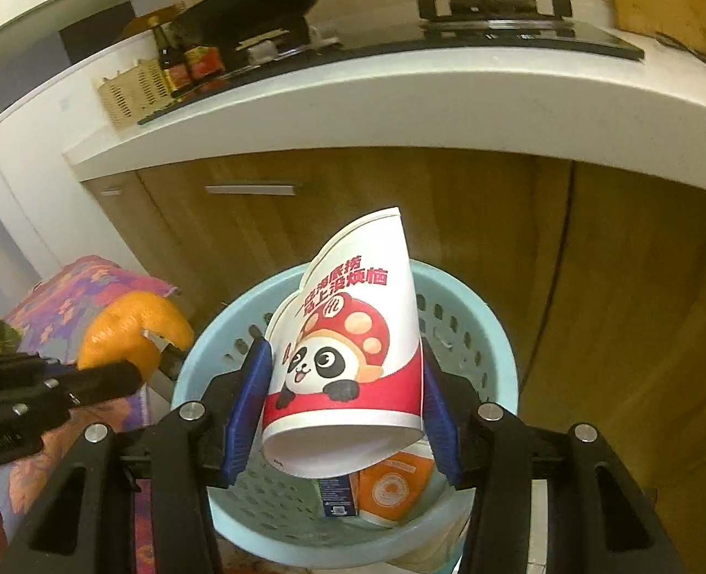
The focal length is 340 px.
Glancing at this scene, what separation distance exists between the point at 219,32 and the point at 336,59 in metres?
0.358

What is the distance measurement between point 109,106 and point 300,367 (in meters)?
0.929

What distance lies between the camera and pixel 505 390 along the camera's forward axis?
0.638 ft

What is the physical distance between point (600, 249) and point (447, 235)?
126mm

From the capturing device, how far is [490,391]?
0.217 metres

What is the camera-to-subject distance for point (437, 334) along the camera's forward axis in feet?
1.025

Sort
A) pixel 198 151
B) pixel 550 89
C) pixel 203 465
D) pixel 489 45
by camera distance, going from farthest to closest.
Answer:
pixel 198 151
pixel 489 45
pixel 550 89
pixel 203 465

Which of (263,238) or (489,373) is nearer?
(489,373)

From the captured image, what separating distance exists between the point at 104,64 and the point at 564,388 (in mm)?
1191

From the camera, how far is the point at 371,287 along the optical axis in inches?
3.96

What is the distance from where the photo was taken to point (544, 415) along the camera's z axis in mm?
380

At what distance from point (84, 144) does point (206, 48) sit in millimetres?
442

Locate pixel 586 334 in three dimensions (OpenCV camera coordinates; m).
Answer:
(0.216, 0.047, 0.256)

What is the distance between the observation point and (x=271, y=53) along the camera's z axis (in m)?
0.338

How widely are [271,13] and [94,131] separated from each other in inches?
23.62

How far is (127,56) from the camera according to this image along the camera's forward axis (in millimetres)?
618

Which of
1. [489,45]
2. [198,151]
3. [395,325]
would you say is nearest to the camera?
[395,325]

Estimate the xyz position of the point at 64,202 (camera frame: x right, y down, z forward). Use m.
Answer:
(-0.742, -0.203, 0.609)

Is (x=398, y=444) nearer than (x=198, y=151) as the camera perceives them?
Yes

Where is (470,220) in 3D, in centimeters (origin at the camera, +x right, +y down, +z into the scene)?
(9.0, -5.0, 24.3)

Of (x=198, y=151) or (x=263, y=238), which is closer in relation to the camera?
(x=198, y=151)

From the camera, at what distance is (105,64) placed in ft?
1.892

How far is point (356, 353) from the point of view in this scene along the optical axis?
0.088m
